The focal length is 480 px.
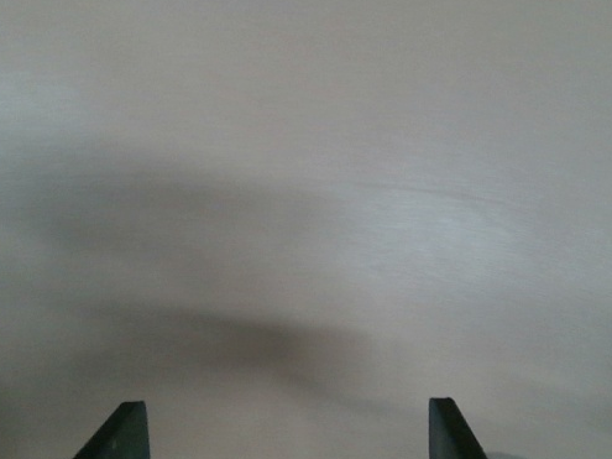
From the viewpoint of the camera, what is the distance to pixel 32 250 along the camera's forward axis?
22.1 cm

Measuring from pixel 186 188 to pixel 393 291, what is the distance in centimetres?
10.8

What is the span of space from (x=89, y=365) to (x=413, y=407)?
154 mm

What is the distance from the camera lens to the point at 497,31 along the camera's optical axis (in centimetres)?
22.4

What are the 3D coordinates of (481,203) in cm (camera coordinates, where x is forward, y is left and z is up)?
(22.7, -8.4, 1.2)

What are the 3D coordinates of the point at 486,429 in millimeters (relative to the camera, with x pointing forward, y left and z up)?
(230, -88, -98)

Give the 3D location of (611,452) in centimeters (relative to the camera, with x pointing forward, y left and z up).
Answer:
(23.2, -15.3, -11.2)

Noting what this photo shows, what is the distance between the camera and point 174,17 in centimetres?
22.0

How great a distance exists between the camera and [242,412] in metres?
0.225

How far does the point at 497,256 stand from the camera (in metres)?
0.228

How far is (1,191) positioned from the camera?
0.720ft

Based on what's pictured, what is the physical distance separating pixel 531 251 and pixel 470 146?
5.9cm

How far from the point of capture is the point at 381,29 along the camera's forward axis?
223 mm

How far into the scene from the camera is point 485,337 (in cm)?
22.9

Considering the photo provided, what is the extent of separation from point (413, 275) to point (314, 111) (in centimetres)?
9.0

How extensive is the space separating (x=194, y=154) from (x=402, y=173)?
9.7 centimetres

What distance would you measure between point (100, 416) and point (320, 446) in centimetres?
10.4

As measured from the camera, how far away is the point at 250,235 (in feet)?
0.733
